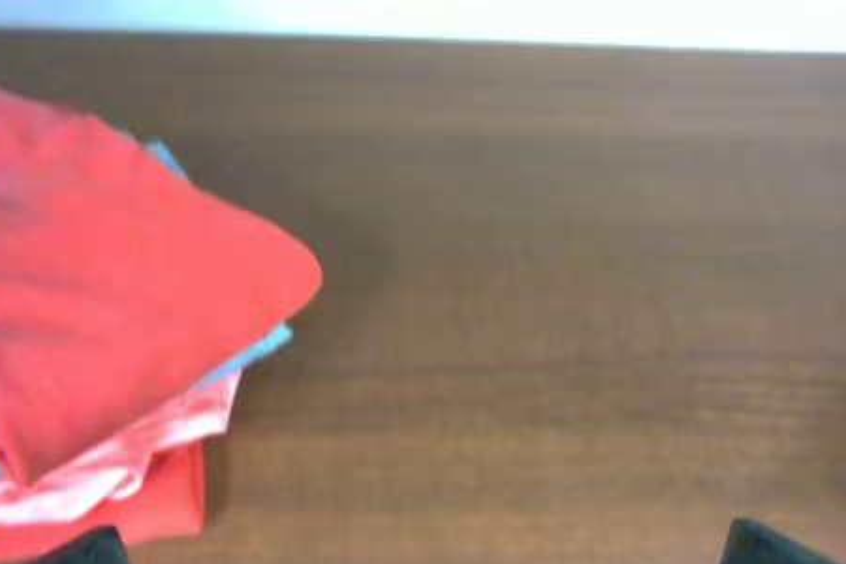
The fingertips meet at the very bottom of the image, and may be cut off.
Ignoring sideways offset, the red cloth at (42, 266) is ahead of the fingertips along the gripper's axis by 17.8 cm.
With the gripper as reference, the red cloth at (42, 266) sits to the left.
